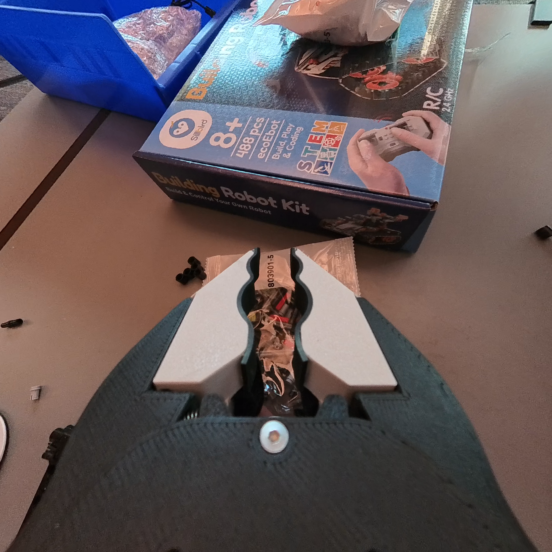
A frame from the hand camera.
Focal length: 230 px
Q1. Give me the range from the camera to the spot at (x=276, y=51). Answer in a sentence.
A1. Its depth is about 206 mm.

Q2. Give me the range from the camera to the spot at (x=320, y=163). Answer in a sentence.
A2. Its depth is about 156 mm.

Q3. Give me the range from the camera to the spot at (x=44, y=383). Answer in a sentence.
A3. Its depth is about 189 mm.

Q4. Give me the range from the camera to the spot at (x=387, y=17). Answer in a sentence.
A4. Its depth is about 162 mm.

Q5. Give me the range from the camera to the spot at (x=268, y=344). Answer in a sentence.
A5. Its depth is about 170 mm.

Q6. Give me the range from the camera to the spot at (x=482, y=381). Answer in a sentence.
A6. Its depth is about 149 mm.

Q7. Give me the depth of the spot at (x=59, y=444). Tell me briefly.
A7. Estimated at 148 mm.

